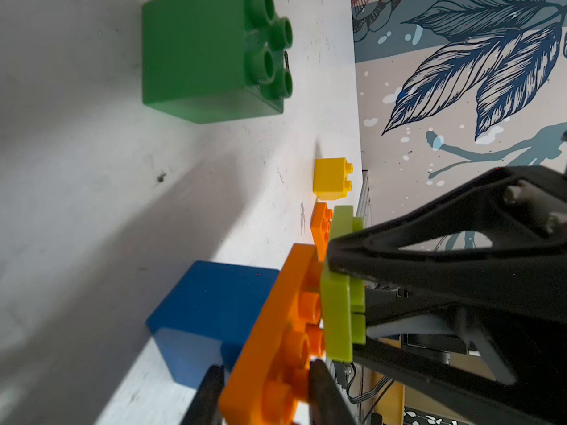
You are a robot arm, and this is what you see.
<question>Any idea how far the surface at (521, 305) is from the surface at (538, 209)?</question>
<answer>3.9 cm</answer>
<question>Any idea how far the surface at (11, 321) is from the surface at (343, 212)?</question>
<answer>11.2 cm</answer>
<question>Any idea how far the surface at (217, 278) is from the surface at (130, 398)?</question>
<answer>4.5 cm</answer>
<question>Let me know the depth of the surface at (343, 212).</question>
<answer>13.2 cm</answer>
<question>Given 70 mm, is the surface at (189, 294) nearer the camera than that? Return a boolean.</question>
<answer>false</answer>
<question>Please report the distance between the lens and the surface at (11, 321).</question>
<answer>6.3 cm</answer>
